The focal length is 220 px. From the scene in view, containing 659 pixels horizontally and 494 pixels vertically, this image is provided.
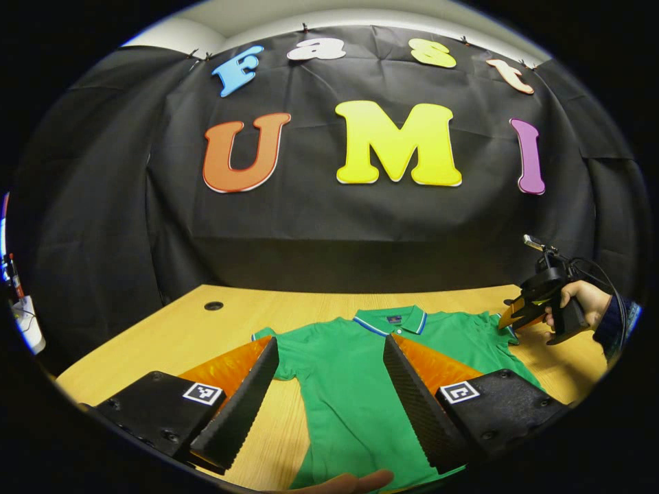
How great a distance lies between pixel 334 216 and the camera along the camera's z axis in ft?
1.786

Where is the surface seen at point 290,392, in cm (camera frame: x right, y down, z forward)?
(-5.5, 22.2, 23.0)

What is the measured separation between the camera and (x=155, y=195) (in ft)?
1.803

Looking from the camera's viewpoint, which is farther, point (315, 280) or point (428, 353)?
point (315, 280)

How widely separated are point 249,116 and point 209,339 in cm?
70.8

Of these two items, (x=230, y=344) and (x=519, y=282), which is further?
(x=519, y=282)

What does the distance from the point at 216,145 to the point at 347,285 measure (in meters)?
0.638

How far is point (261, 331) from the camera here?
0.368 meters

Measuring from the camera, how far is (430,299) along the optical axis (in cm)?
52.3

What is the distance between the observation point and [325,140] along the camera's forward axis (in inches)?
20.86

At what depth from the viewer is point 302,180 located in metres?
0.546

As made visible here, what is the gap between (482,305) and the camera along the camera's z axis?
0.437m

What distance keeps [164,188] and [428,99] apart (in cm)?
87.5

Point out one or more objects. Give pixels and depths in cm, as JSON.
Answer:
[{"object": "green shirt", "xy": [344, 384], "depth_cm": 24.0}, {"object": "table", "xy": [193, 329], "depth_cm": 36.0}]

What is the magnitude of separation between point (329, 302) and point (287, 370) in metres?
0.270

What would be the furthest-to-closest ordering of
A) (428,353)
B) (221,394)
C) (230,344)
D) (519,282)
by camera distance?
(519,282)
(230,344)
(428,353)
(221,394)

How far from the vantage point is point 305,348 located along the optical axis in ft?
1.110

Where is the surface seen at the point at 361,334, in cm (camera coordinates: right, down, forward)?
(5.8, 18.4, 37.3)
